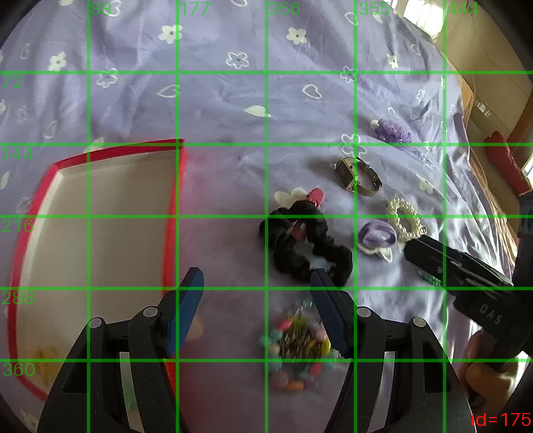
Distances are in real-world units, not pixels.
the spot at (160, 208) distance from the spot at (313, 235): 6 inches.
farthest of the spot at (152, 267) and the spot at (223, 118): The spot at (223, 118).
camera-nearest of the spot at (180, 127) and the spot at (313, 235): The spot at (313, 235).
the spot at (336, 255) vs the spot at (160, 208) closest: The spot at (336, 255).
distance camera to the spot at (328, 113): 12 inches.
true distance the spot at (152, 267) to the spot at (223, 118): 8 inches.
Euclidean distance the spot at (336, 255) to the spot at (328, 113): 10 inches.
